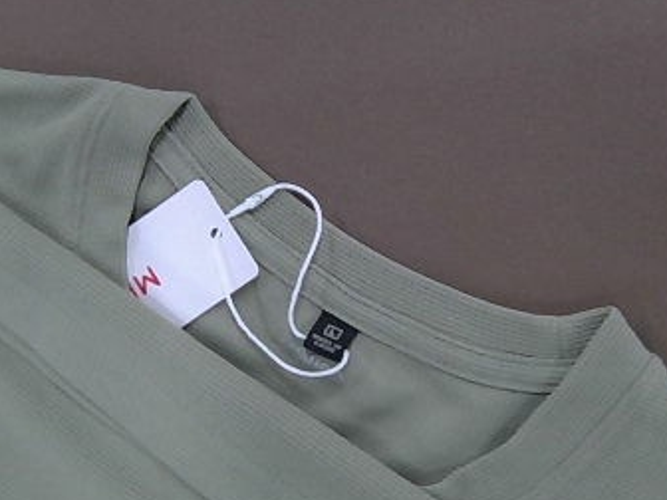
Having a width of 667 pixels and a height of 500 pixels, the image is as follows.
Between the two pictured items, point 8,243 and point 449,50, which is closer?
point 449,50

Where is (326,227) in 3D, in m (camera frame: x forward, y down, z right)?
(0.316, -0.008, -0.002)

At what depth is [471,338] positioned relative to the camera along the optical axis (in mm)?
310

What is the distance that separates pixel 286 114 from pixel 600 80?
0.105 metres

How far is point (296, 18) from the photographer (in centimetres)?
31.5

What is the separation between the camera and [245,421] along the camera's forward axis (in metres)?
0.319

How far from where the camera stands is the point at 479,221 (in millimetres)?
308

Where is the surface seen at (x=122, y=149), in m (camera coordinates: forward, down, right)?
(0.323, -0.035, -0.074)

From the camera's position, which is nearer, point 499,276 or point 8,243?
point 499,276

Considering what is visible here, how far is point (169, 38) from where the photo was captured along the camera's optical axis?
322mm

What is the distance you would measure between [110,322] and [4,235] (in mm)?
50

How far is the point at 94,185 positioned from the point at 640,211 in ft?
0.612

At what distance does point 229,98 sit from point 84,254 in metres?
0.075

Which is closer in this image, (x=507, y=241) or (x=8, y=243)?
(x=507, y=241)

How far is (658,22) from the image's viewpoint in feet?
0.974

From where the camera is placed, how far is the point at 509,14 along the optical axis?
30.4 centimetres

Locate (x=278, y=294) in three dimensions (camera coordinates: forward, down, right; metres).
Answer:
(0.318, 0.015, -0.019)

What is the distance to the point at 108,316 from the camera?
12.75 inches

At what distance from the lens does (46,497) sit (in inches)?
12.92

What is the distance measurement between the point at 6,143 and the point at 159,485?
13.3 centimetres

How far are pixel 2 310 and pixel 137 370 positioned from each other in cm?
5.4
